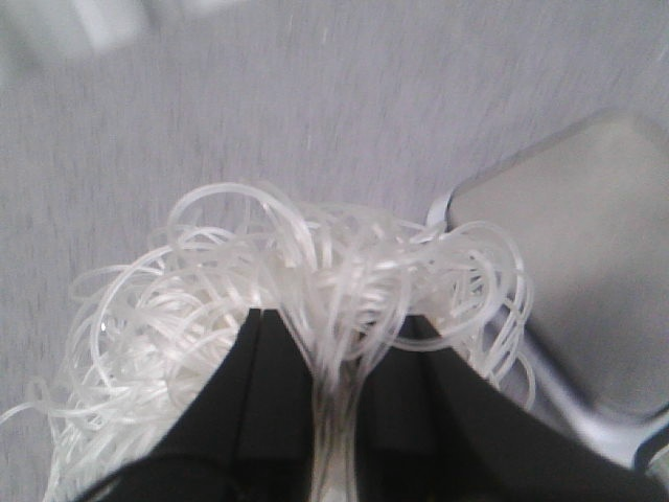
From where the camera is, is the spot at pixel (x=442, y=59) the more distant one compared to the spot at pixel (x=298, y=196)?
yes
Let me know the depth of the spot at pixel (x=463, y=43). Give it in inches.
approx. 17.6 inches
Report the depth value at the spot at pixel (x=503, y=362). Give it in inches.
approx. 10.2 inches
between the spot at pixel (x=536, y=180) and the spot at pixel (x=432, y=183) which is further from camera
the spot at pixel (x=432, y=183)
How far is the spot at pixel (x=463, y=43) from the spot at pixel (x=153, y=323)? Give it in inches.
approx. 15.4 inches
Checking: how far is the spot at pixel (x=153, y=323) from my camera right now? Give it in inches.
approx. 5.5 inches
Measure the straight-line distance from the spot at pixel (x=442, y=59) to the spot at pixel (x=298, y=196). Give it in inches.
approx. 7.2 inches
